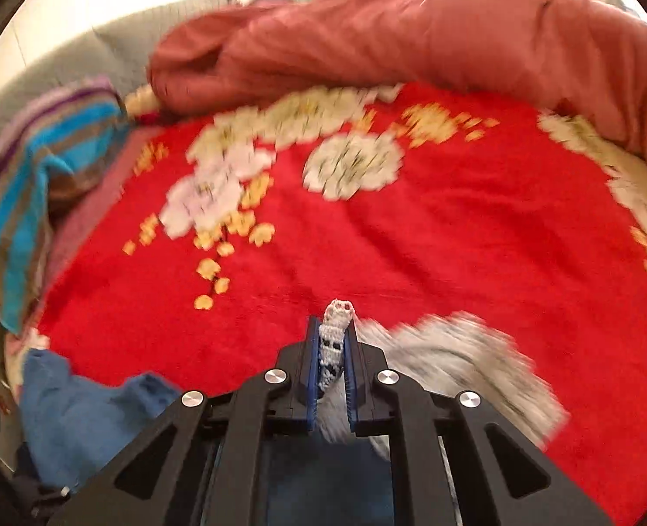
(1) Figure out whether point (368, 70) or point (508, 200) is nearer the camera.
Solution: Point (508, 200).
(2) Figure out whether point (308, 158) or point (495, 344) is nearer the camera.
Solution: Point (495, 344).
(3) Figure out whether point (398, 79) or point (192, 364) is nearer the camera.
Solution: Point (192, 364).
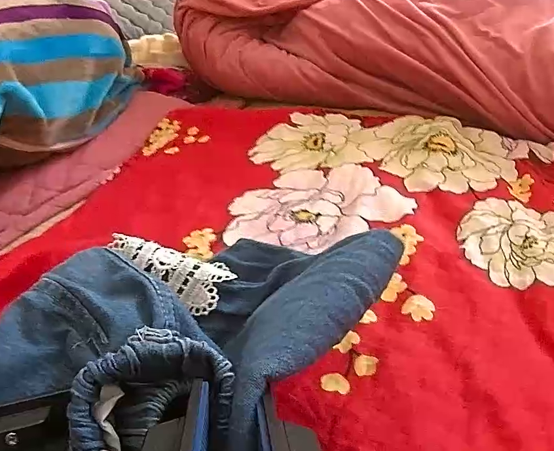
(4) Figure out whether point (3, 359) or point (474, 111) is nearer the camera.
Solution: Point (3, 359).
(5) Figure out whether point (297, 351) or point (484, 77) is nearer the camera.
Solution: Point (297, 351).
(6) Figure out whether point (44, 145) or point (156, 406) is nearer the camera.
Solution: Point (156, 406).
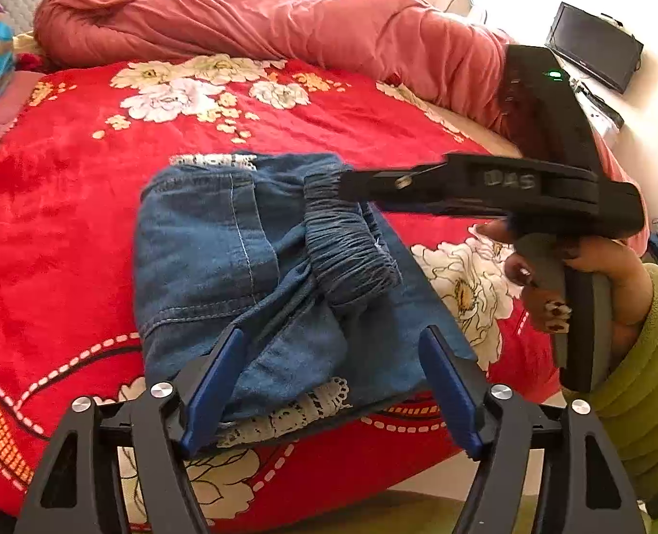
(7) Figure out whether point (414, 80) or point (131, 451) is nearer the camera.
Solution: Point (131, 451).
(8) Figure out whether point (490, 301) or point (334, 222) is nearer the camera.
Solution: Point (334, 222).
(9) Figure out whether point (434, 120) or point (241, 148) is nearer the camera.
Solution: Point (241, 148).
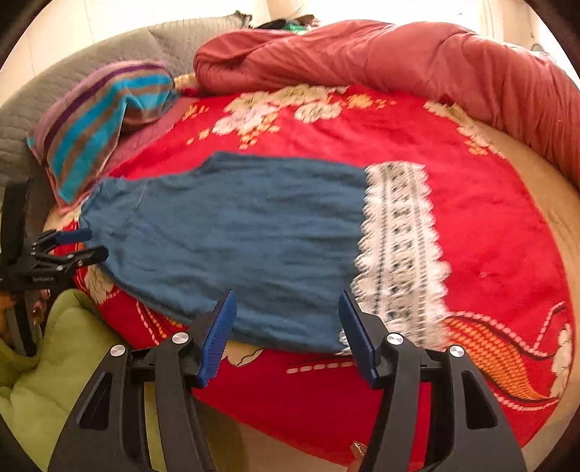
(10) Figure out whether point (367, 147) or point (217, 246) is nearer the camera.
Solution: Point (217, 246).
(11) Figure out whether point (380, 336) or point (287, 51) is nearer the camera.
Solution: Point (380, 336).
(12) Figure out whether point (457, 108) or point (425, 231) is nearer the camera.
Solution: Point (425, 231).
